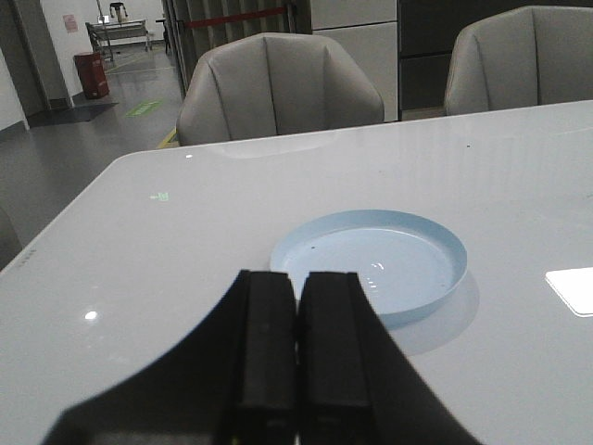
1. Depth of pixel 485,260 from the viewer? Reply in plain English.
Judging by eye, pixel 485,260 is 43.8 centimeters from the camera.
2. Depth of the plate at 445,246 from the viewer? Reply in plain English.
Judging by eye, the plate at 445,246 is 46.1 centimeters from the camera.
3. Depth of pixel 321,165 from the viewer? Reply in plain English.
Judging by eye, pixel 321,165 is 71.7 centimeters from the camera.
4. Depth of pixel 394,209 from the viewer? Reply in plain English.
Judging by eye, pixel 394,209 is 55.7 centimeters from the camera.
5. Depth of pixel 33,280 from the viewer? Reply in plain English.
Judging by eye, pixel 33,280 is 49.6 centimeters from the camera.
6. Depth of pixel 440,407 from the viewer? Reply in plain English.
Judging by eye, pixel 440,407 is 7.3 centimeters from the camera.
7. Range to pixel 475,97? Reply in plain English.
The distance from the camera to pixel 475,97 is 99.2 centimeters.
